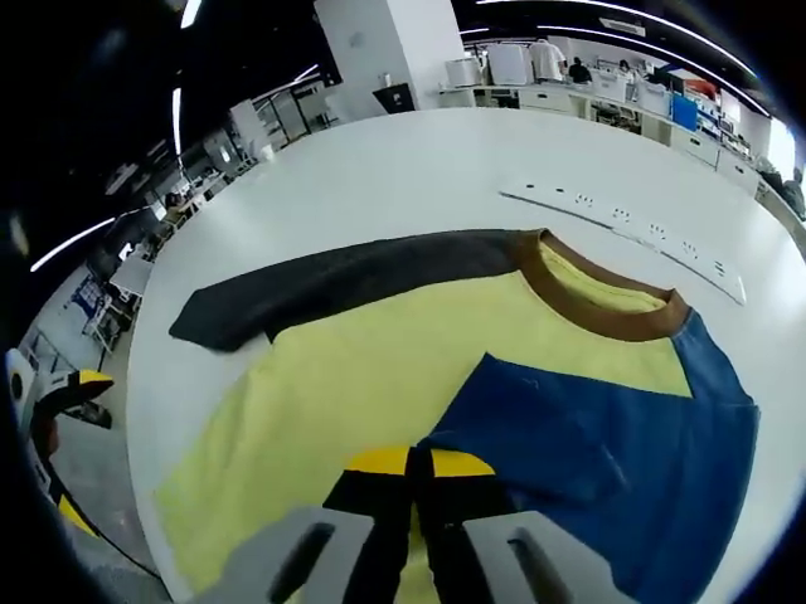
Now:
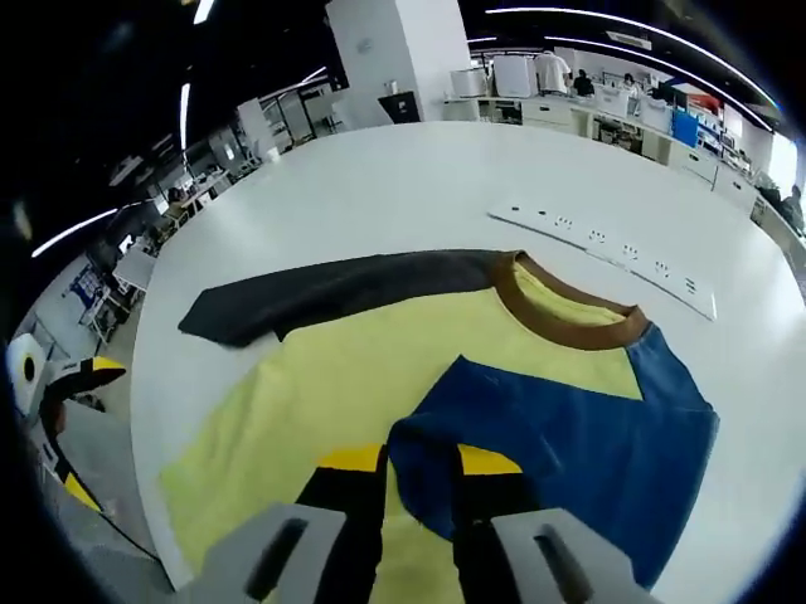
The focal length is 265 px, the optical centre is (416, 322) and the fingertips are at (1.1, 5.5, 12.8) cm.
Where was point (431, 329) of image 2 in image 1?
[448, 320]
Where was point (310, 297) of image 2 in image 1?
[304, 290]
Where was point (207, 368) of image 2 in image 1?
[197, 373]
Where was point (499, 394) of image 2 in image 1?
[539, 398]
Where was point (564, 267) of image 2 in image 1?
[590, 246]
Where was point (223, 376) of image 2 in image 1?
[213, 383]
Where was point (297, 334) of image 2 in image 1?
[290, 332]
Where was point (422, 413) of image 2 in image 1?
[451, 426]
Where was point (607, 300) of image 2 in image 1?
[643, 283]
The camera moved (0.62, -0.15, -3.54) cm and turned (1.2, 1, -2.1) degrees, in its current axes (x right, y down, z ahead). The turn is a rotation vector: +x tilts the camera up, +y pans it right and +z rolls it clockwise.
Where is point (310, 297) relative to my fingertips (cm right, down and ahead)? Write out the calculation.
Same point in image 1: (304, 290)
Lens distortion: small
With the camera's turn undone = (304, 290) rotated by (-1.2, -1, 2.1) degrees = (300, 291)
Shift in x = 300 − 310 = -10 px
Pixels from centre = 300 − 416 = -116 px
Depth = (focal length × move right − pixels from centre × move ahead) / shift = (265 × 0.62 − (-116) × (-3.54)) / (-10) = (164.3 − 410.64) / (-10) = -246.34 / (-10) = 24.6 cm
Right of the camera ≈ -10.5 cm
Down from the camera ≈ -2.5 cm
From the fingertips = (right, down, depth) − fingertips = (-10.5, -2.5, 24.6) − (1.1, 5.5, 12.8) = (-11.6, -8.0, 11.8) cm
Between the fingers? no
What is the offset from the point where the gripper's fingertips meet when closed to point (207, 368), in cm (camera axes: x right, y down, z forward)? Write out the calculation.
Same point in image 1: (197, 373)
Lens distortion: too large to triangulate
Estimated depth ≈ 23.0 cm
Right of the camera ≈ -23.8 cm
Down from the camera ≈ 5.2 cm
From the fingertips = (right, down, depth) − fingertips = (-23.8, 5.2, 23.0) − (1.1, 5.5, 12.8) = (-24.9, -0.3, 10.2) cm
Between the fingers? no
